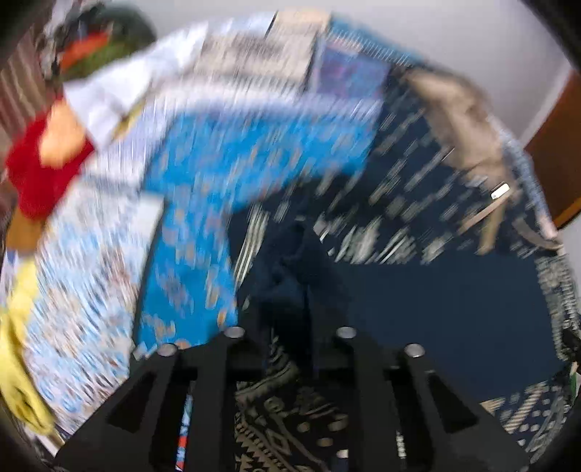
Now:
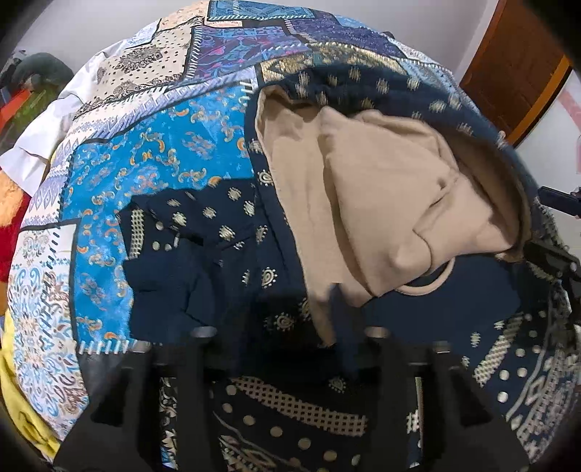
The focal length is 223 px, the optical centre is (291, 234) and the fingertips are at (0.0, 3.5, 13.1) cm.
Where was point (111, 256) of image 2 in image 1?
[205, 258]
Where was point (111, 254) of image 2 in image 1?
[206, 256]
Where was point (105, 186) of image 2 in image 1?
[214, 172]
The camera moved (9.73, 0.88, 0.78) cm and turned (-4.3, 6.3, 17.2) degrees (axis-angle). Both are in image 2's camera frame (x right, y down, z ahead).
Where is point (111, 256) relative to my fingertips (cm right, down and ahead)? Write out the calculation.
Match in image 1: (205, 258)
Lens distortion: too large to triangulate
Depth ~ 17.2 cm
Right of the camera ~ -18.5 cm
Down from the camera ~ 2.2 cm
Offset = (right, down, depth) - fingertips = (-18.5, 2.2, 17.2) - (0.0, 3.5, 13.1) = (-18.5, -1.3, 4.1) cm
Between the fingers? no
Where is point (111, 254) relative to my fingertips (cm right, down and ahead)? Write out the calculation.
Match in image 1: (206, 256)
Lens distortion: too large to triangulate
Depth ~ 17.3 cm
Right of the camera ~ -18.6 cm
Down from the camera ~ 2.0 cm
Offset = (right, down, depth) - fingertips = (-18.6, 2.0, 17.3) - (0.0, 3.5, 13.1) = (-18.6, -1.5, 4.2) cm
Between the fingers? no
